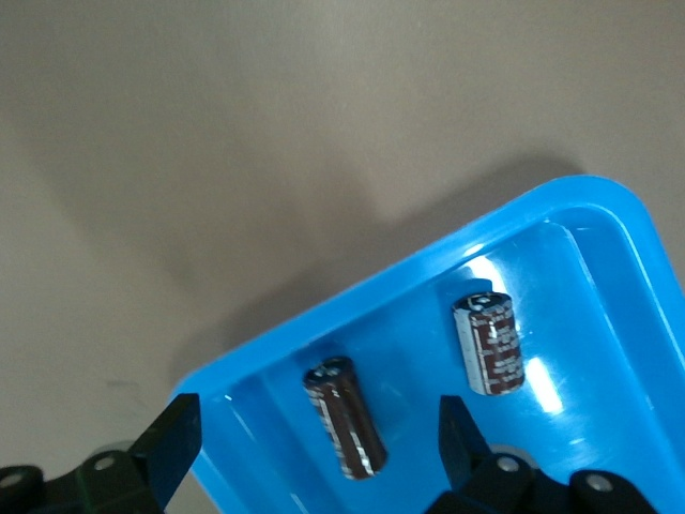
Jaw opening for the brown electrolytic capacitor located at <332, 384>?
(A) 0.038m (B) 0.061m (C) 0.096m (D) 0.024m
(D) 0.024m
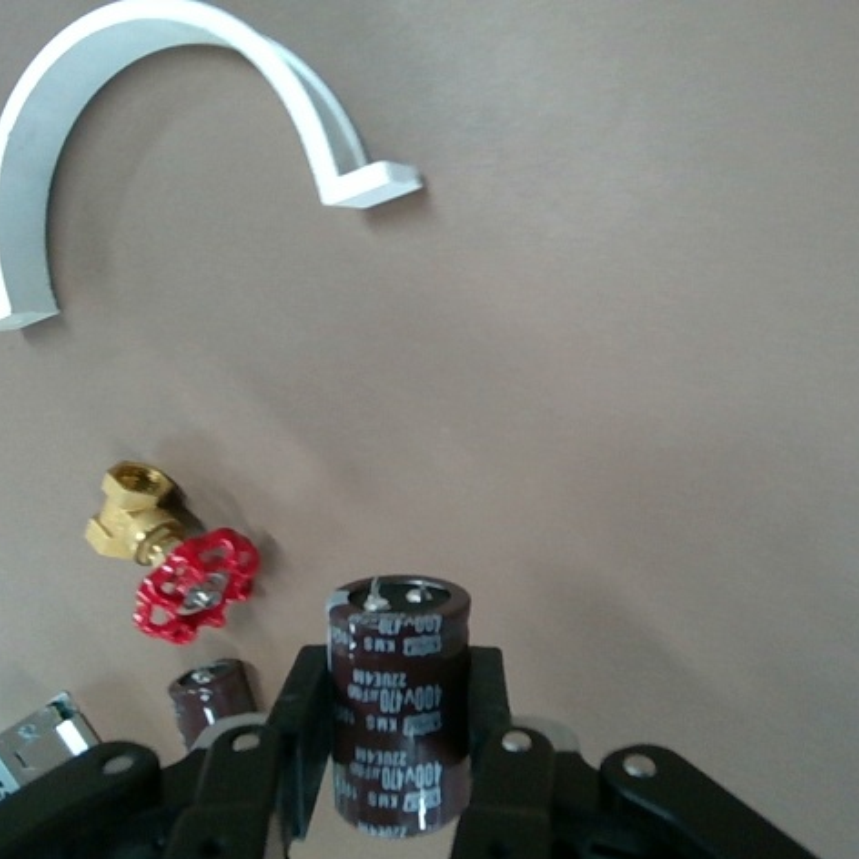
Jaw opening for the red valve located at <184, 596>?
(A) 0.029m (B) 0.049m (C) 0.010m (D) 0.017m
(B) 0.049m
